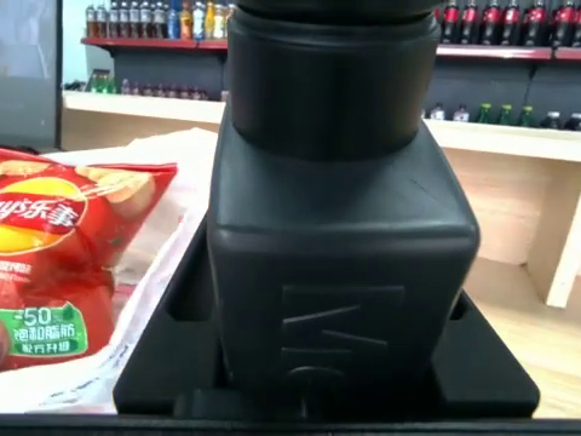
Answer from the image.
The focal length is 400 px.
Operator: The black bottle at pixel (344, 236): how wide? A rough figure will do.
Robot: 4 cm
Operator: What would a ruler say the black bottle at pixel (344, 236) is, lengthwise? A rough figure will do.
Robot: 6 cm
